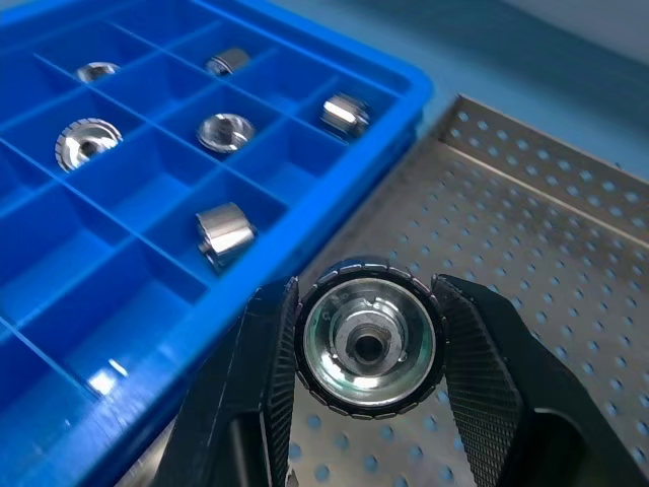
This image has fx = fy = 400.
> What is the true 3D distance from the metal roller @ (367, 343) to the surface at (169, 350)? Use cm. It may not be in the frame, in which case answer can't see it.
7.9 centimeters
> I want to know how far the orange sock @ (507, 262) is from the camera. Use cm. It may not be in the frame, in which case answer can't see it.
can't see it
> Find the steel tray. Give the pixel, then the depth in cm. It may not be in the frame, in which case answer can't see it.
(569, 254), 26.5 centimeters
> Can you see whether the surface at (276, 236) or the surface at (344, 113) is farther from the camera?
The surface at (344, 113)
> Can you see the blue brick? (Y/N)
N
